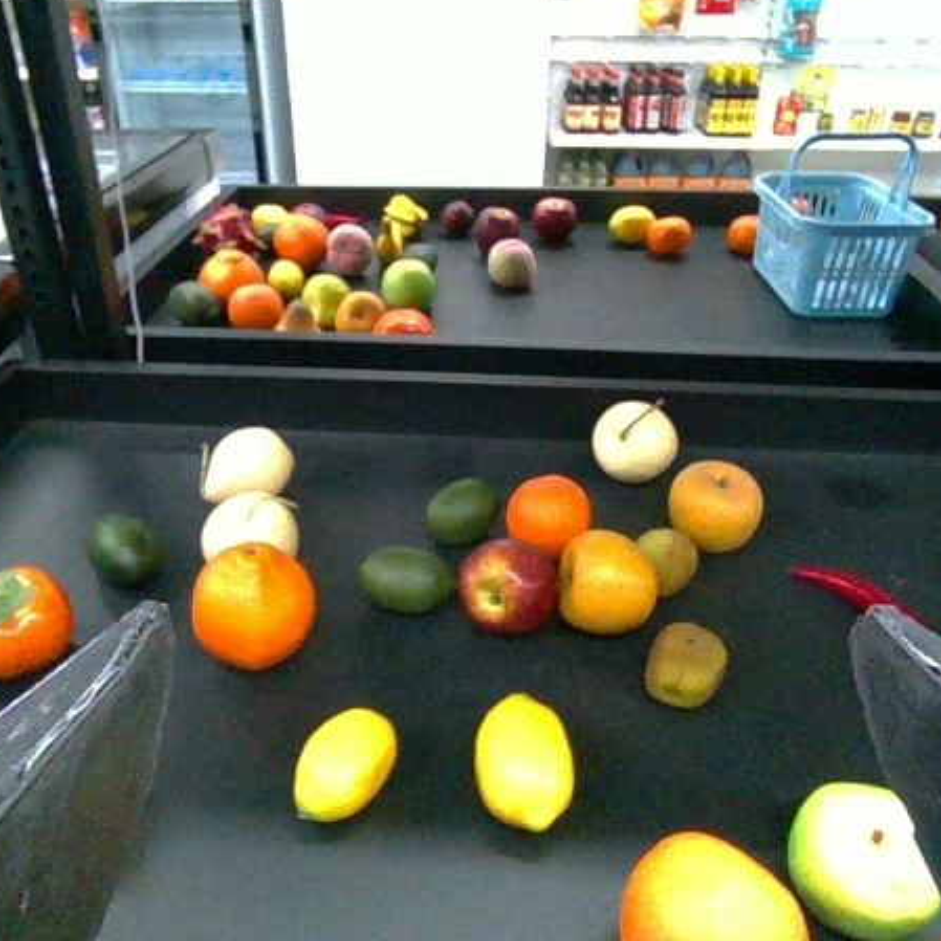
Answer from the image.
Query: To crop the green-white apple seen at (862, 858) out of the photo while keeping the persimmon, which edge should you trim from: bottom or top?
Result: bottom
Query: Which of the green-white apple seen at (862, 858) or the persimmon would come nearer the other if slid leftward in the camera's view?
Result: the green-white apple
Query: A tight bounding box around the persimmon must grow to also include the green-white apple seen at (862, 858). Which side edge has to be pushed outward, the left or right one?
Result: right
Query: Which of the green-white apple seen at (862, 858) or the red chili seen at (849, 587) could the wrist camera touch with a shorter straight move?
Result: the green-white apple
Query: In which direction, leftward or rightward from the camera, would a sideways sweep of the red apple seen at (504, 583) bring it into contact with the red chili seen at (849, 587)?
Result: rightward
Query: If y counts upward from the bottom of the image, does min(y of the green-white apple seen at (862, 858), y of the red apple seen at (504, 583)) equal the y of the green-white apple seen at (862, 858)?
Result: yes
